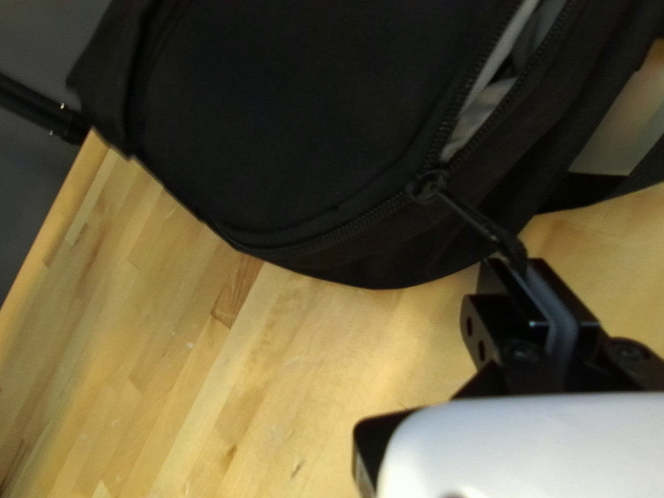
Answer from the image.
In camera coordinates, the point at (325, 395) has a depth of 0.283 m.
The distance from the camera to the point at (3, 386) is 0.523 m.
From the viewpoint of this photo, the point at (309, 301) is 0.311 m away.
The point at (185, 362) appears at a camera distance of 0.362 m.
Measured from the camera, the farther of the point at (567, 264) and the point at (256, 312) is the point at (256, 312).
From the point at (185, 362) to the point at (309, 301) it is 0.122 m.
